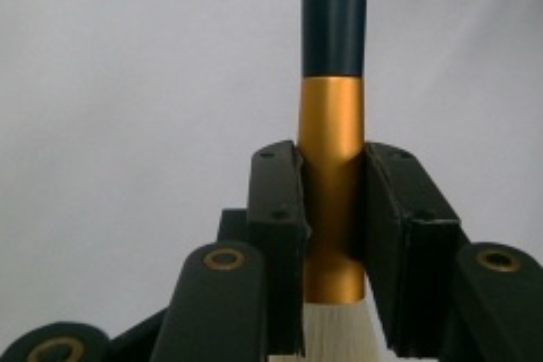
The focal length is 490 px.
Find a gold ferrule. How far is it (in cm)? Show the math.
Pixel: (331, 96)
Endpoints: (331, 78), (331, 302)
Apparent size = 302 - 78 = 224 px
Physical size ≈ 4.0 cm
Distance = focal length · physical size / apparent size = 490 · 4.0 / 224 = 8.8 cm
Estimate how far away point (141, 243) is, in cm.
17.9
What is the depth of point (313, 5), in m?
0.083
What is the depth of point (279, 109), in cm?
21.5
